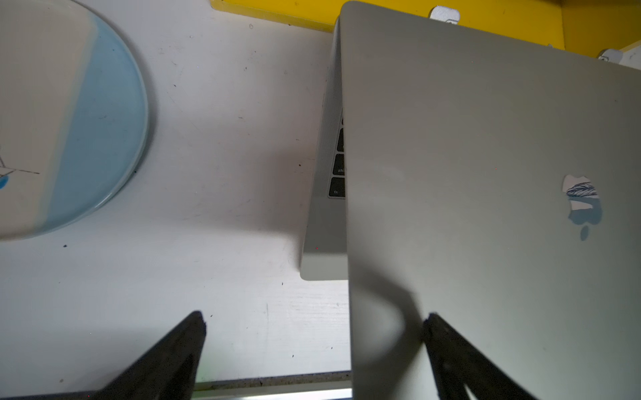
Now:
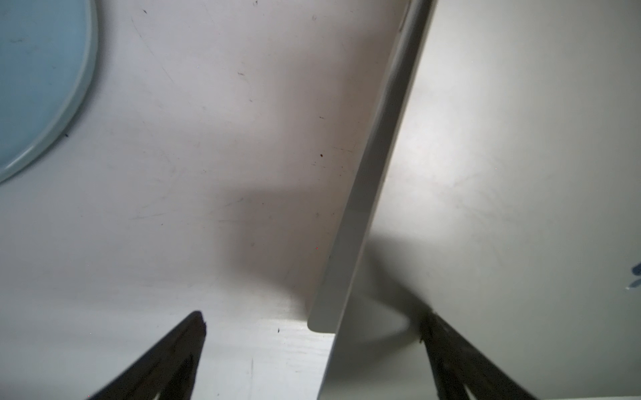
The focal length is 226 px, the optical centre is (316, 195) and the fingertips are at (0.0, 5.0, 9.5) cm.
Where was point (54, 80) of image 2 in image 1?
[127, 138]
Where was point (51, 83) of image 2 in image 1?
[126, 140]
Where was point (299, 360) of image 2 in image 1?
[298, 302]
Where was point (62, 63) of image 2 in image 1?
[130, 126]
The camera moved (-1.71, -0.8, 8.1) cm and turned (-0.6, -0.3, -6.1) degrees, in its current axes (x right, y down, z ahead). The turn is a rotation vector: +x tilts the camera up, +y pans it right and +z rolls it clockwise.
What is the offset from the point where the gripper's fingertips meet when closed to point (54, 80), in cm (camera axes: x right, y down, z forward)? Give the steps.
Same point in image 1: (127, 138)
Lens distortion: small
With the camera's turn undone = (127, 138) rotated by (0.6, 0.3, 6.1) degrees = (136, 116)
Disparity in x = 136 − 54 = 82 px
Pixels from centre = 136 − 316 = -180 px
Depth = (focal length × move right − pixels from centre × move ahead) / disparity = (226 × (-1.71) − (-180) × 8.1) / 82 = (-386.46 − (-1458)) / 82 = 1071.54 / 82 = 13.1 cm
Right of the camera ≈ -15.3 cm
Down from the camera ≈ -6.2 cm
Offset = (right, down, depth) − fingertips = (-15.3, -6.2, 13.1) − (0.0, 5.0, 9.5) = (-15.3, -11.2, 3.6) cm
If I closed now, would that point be between the fingertips? no
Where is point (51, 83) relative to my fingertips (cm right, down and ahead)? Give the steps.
Same point in image 1: (126, 140)
Lens distortion: small
With the camera's turn undone = (126, 140) rotated by (0.6, 0.3, 6.1) degrees = (134, 118)
Disparity in x = 134 − 51 = 83 px
Pixels from centre = 134 − 316 = -182 px
Depth = (focal length × move right − pixels from centre × move ahead) / disparity = (226 × (-1.71) − (-182) × 8.1) / 83 = (-386.46 − (-1474.2)) / 83 = 1087.74 / 83 = 13.1 cm
Right of the camera ≈ -15.4 cm
Down from the camera ≈ -6.1 cm
Offset = (right, down, depth) − fingertips = (-15.4, -6.1, 13.1) − (0.0, 5.0, 9.5) = (-15.4, -11.1, 3.6) cm
If I closed now, would that point be between the fingertips? no
